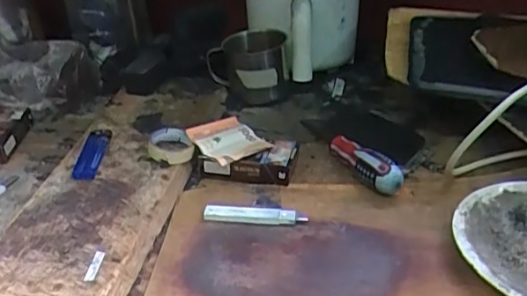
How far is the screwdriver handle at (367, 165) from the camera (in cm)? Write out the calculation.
Edge pixels: (331, 140), (401, 186)
Physical span: about 8.4 cm
Span in pixels = sqrt((401 - 331)^2 + (186 - 140)^2) = 84 px
Focal length: about 540 px
Depth = focal length * physical span / span in pixels = 540 * 8.4 / 84 = 54.0 cm
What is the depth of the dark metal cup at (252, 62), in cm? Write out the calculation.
Edge pixels: (207, 67), (287, 67)
Physical span: about 10.3 cm
Span in pixels = 287 - 207 = 80 px
Depth = focal length * physical span / span in pixels = 540 * 10.3 / 80 = 69.5 cm
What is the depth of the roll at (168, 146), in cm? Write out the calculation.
Edge pixels: (147, 146), (194, 146)
Physical span: about 4.9 cm
Span in pixels = 194 - 147 = 47 px
Depth = focal length * physical span / span in pixels = 540 * 4.9 / 47 = 56.3 cm
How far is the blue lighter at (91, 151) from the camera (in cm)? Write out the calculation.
Edge pixels: (102, 129), (81, 179)
Physical span: about 5.8 cm
Span in pixels = sqrt((102 - 81)^2 + (179 - 129)^2) = 54 px
Depth = focal length * physical span / span in pixels = 540 * 5.8 / 54 = 58.0 cm
